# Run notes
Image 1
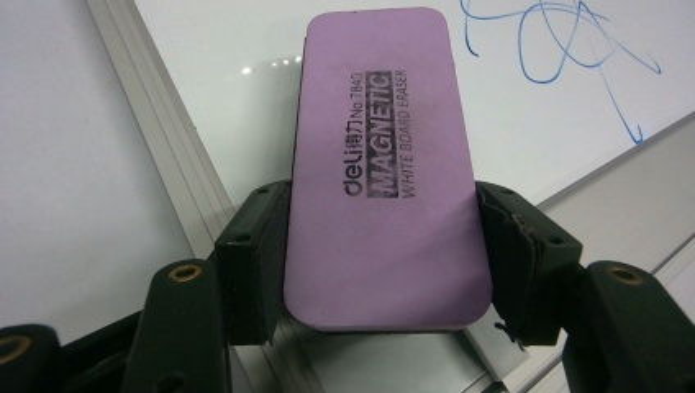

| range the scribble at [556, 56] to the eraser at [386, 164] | 0.18 m. |
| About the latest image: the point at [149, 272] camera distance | 0.11 m. |
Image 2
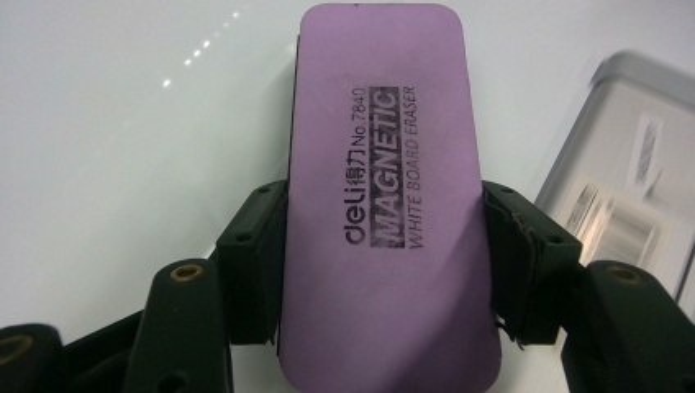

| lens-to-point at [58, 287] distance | 0.11 m. |
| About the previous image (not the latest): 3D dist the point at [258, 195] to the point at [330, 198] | 0.02 m. |
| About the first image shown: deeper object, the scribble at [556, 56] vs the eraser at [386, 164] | The scribble. |
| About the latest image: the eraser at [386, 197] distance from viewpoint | 0.08 m. |
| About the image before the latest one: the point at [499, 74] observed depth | 0.19 m. |
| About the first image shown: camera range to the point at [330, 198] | 0.09 m. |
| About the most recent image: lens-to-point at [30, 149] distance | 0.13 m. |
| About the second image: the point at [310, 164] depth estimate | 0.09 m. |
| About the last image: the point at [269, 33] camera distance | 0.15 m. |
